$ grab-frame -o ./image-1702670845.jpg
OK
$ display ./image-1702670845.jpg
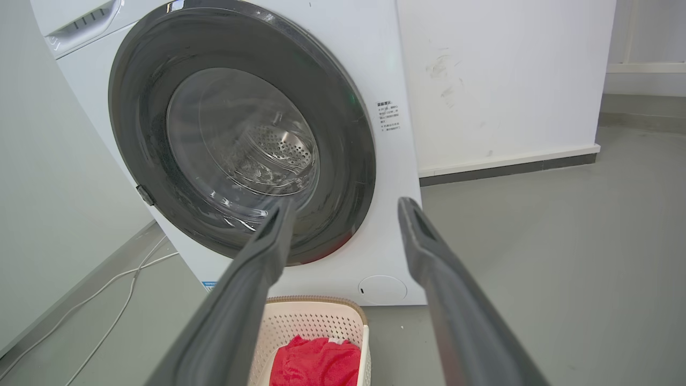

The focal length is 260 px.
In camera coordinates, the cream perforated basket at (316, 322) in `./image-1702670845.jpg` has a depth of sixty-two centimetres.
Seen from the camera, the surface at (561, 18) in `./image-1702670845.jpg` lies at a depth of seventy-eight centimetres.
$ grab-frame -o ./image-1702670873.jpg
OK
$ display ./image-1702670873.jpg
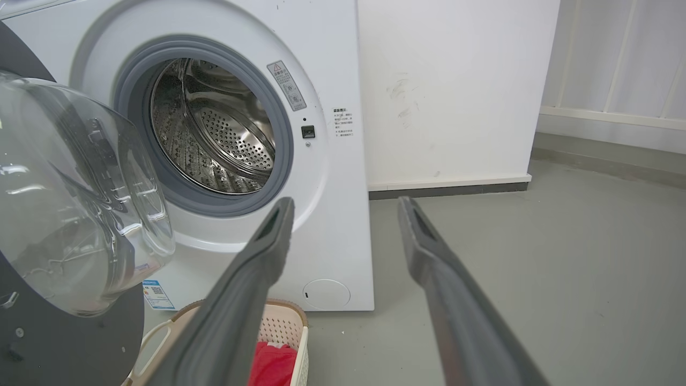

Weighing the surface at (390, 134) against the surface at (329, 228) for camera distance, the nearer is the surface at (329, 228).
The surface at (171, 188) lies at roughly fifty-seven centimetres from the camera.
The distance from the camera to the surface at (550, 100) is one hundred forty-three centimetres.
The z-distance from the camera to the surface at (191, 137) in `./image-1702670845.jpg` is fifty-four centimetres.
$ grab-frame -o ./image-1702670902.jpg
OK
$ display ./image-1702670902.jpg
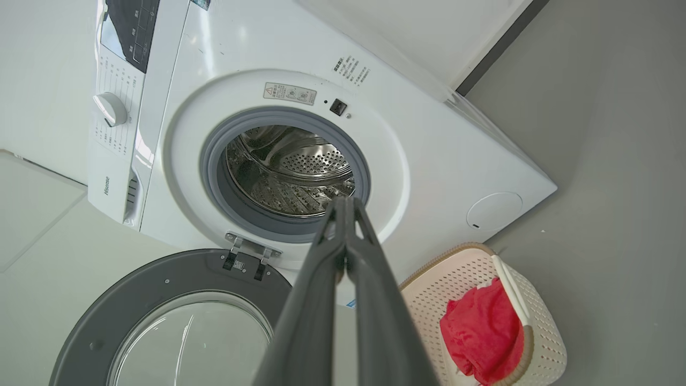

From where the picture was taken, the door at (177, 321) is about fifty-two centimetres away.
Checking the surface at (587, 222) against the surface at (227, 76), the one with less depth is the surface at (227, 76).
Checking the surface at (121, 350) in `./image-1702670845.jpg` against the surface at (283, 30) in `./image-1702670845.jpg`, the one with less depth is the surface at (283, 30) in `./image-1702670845.jpg`.
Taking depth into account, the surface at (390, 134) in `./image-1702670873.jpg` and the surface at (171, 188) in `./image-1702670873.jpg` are seventy-eight centimetres apart.
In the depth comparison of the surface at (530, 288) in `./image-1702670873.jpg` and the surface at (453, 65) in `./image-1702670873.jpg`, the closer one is the surface at (530, 288) in `./image-1702670873.jpg`.
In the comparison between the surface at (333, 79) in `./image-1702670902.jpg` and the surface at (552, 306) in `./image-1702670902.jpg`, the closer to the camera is the surface at (333, 79) in `./image-1702670902.jpg`.
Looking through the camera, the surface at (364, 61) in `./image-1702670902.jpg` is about thirty-eight centimetres away.
